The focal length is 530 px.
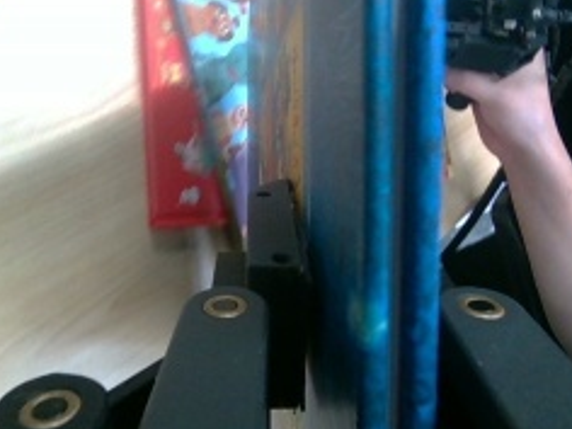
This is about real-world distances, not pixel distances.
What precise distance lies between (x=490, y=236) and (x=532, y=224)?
8.9 centimetres

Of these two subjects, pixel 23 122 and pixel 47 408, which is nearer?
pixel 47 408

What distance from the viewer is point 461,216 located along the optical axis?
1.851 feet

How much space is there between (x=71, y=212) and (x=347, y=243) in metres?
0.265

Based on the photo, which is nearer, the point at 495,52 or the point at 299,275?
the point at 299,275

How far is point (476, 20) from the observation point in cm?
41.1

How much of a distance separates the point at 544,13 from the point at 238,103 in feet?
0.747

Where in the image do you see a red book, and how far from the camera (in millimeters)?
(173, 134), 331 millimeters

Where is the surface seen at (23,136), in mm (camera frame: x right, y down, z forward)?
(-144, -42, 282)

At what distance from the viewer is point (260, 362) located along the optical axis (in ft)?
0.208

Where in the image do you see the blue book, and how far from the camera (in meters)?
(384, 170), 0.059 meters

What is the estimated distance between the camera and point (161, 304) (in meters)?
0.332

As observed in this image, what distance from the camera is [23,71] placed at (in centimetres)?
28.3

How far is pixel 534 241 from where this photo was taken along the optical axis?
0.485m

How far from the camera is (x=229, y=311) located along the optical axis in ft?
0.246

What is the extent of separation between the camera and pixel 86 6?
308mm

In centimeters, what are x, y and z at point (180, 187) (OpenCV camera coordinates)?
(-6.7, -1.7, 33.3)

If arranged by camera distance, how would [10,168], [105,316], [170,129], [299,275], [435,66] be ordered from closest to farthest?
[435,66] → [299,275] → [10,168] → [105,316] → [170,129]

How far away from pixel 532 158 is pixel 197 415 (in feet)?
1.466
